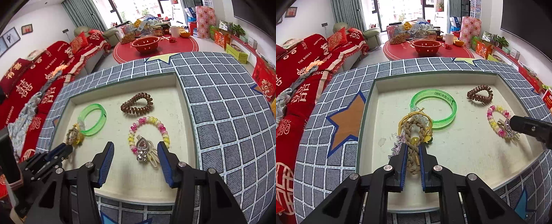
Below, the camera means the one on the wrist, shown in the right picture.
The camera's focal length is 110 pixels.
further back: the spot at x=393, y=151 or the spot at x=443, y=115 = The spot at x=443, y=115.
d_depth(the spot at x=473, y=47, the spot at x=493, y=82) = 1664 mm.
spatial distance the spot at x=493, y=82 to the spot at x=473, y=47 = 2410 mm.
